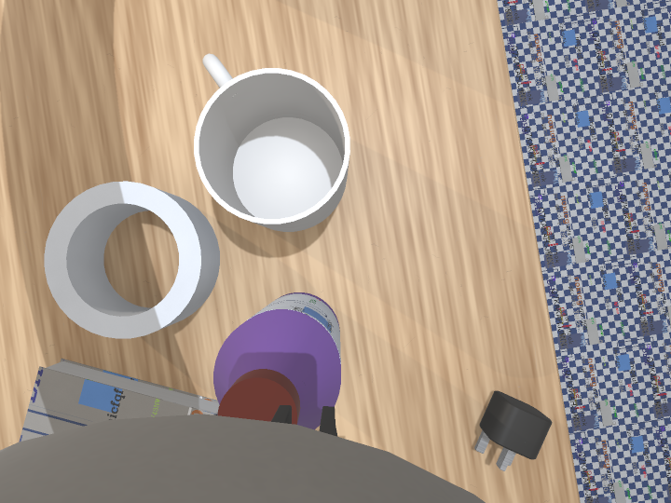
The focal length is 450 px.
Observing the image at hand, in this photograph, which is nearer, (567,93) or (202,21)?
(202,21)

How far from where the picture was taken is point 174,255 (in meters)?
0.348

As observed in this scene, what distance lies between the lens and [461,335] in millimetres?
347

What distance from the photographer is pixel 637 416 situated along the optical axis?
1.232 meters

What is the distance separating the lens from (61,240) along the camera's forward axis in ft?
0.987

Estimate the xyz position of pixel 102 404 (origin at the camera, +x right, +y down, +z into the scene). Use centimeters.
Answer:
(-16.8, 11.0, 32.2)

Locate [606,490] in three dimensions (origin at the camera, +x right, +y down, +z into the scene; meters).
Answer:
(0.744, 0.657, 1.231)

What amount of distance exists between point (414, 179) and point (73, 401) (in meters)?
0.300

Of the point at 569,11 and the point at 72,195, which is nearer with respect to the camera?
the point at 72,195

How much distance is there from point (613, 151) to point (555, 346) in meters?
0.564

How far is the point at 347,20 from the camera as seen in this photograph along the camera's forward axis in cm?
34.9

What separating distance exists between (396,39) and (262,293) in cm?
22.4

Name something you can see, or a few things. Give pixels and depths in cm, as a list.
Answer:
- mug [272, 147]: 34.5 cm
- bottle [286, 353]: 19.8 cm
- plug [513, 428]: 31.1 cm

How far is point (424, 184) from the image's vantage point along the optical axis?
34.8 centimetres

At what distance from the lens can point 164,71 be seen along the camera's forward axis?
0.350 metres

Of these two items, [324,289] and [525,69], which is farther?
[525,69]

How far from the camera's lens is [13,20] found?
0.350 metres

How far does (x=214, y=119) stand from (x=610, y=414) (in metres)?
1.375
